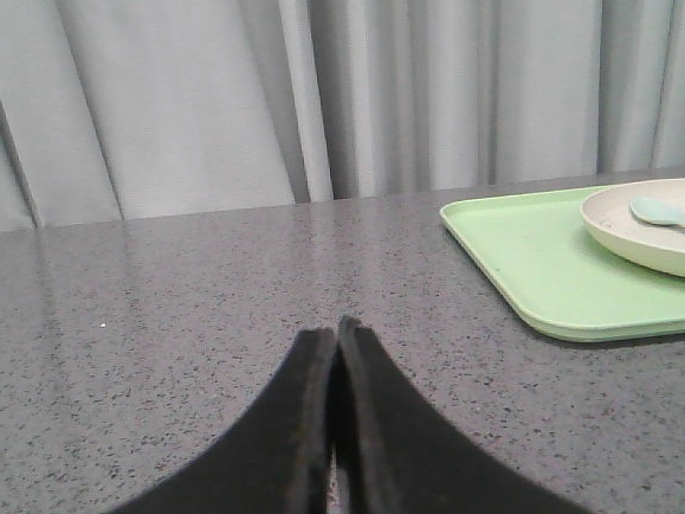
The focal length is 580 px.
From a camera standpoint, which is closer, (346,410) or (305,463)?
(305,463)

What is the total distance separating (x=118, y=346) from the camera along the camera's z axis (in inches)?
14.39

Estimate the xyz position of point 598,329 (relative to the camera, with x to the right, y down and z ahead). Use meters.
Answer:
(0.134, 0.038, 0.310)

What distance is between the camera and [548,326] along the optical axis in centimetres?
32.0

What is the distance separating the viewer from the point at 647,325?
0.311 m

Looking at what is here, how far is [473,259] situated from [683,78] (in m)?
0.386

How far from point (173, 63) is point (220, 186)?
137 millimetres

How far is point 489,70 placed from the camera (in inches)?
25.16

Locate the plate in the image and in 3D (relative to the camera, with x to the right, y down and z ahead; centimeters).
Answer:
(647,227), at (24.9, -2.4, 48.0)

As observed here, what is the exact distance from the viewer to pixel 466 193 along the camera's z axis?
642 mm

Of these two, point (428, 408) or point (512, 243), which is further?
point (512, 243)

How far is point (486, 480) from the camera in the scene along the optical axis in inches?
2.58

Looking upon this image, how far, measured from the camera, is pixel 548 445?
0.248 m

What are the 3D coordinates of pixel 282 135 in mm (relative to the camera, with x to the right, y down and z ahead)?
(-66, -134, 633)

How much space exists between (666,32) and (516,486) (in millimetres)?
695

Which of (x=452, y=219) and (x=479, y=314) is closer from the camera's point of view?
(x=479, y=314)

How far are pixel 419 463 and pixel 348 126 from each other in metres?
0.596

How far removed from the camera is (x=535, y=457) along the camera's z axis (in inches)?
9.55
